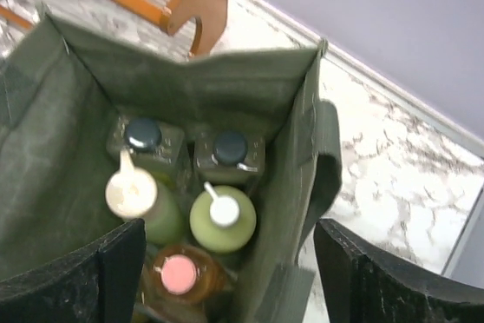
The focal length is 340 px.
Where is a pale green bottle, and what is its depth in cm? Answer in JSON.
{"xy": [222, 211], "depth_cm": 34.0}
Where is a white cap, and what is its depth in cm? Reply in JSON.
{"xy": [132, 188], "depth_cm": 32.2}
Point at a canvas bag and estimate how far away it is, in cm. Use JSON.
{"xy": [45, 106], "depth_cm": 26.1}
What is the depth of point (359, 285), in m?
0.095
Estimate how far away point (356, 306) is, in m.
0.098
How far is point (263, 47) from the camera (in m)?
0.582
